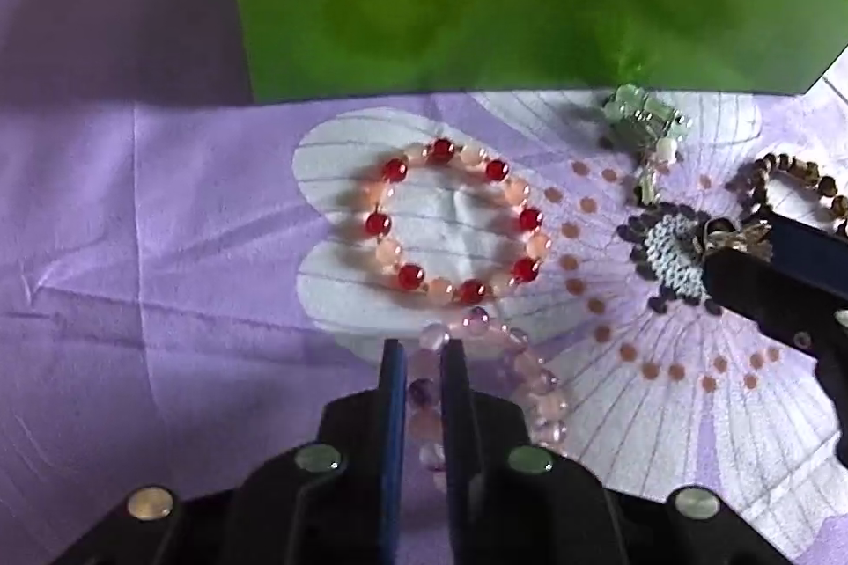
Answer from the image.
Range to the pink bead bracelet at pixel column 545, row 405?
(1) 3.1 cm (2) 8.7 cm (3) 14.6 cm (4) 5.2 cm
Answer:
3
